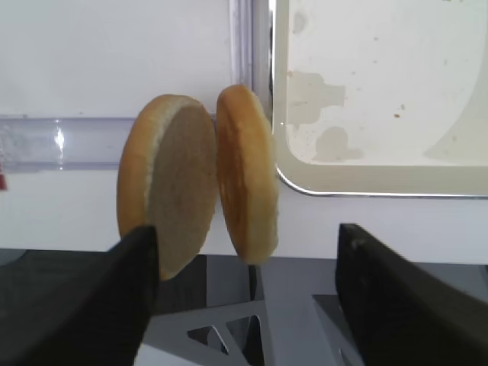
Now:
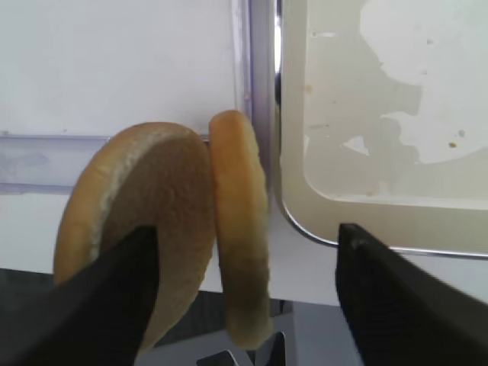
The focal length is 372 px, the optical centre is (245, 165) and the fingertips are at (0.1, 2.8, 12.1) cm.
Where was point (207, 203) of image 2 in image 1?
[211, 168]
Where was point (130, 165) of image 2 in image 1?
[169, 118]
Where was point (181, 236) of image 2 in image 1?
[194, 189]
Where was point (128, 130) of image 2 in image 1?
[161, 96]
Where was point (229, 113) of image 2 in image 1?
[237, 86]
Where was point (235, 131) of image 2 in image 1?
[246, 96]
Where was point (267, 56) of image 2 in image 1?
[256, 50]
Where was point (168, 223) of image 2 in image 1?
[186, 176]
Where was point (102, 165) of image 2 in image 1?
[150, 116]
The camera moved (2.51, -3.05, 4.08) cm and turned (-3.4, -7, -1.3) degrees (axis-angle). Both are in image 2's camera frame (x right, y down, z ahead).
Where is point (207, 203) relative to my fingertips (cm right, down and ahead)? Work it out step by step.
Match in image 1: (211, 168)
Lens distortion: small
Without the rotation = (211, 168) rotated by (3.4, 7, 1.3) degrees = (257, 146)
Parallax in y = 146 - 203 = -57 px
Pixels from centre = 146 - 165 = -19 px
Depth = (focal length * move down - pixels from centre * move ahead) / parallax = (372 * (-3.05) - (-19) * 4.08) / (-57) = (-1134.6 - (-77.52)) / (-57) = -1057.08 / (-57) = 18.5 cm
Right of the camera = (x - centre x) * depth / focal length = (207 - 245) * 18.5 / 372 = -1.9 cm
Down from the camera = (y - centre y) * depth / focal length = (203 - 165) * 18.5 / 372 = 1.9 cm
Offset = (right, down, depth) - fingertips = (-1.9, 1.9, 18.5) - (0.1, 2.8, 12.1) = (-2.0, -0.9, 6.4) cm
Between the fingers? no
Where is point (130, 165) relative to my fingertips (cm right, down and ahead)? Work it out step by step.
Match in image 1: (169, 118)
Lens distortion: small
Without the rotation = (169, 118) rotated by (3.4, 7, 1.3) degrees = (216, 95)
Parallax in x = 216 - 130 = 86 px
Pixels from centre = 216 - 245 = -29 px
Depth = (focal length * move right - pixels from centre * move ahead) / parallax = (372 * 2.51 - (-29) * 4.08) / 86 = (933.72 - (-118.32)) / 86 = 1052.04 / 86 = 12.2 cm
Right of the camera = (x - centre x) * depth / focal length = (130 - 245) * 12.2 / 372 = -3.8 cm
Down from the camera = (y - centre y) * depth / focal length = (165 - 165) * 12.2 / 372 = 0.0 cm
Offset = (right, down, depth) - fingertips = (-3.8, 0.0, 12.2) - (0.1, 2.8, 12.1) = (-3.9, -2.8, 0.1) cm
Between the fingers? no
